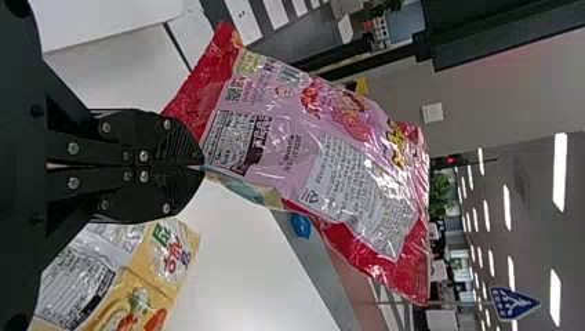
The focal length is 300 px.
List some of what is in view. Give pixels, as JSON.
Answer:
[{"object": "red snack bag", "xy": [297, 145]}]

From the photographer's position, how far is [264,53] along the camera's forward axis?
253.9cm

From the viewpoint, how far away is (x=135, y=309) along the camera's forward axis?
29.5 cm

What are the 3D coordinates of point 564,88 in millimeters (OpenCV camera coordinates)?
(1580, -445, 1755)

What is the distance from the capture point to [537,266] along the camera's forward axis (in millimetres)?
5589

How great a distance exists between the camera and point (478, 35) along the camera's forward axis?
42.64 inches

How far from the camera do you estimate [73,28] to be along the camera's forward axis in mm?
313

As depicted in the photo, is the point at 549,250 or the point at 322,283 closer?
the point at 322,283

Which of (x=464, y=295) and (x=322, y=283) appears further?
(x=464, y=295)

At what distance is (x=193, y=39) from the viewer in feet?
5.605

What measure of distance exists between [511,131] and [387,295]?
4370 millimetres

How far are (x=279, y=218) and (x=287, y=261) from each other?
1.511m

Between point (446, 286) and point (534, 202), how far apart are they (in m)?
5.288

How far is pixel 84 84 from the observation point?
0.346m

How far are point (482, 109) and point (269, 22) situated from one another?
76.90 inches

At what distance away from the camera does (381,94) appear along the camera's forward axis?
2.051 m

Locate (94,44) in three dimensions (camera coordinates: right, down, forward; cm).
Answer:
(-24.9, -14.7, 36.5)

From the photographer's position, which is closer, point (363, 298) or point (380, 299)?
point (363, 298)
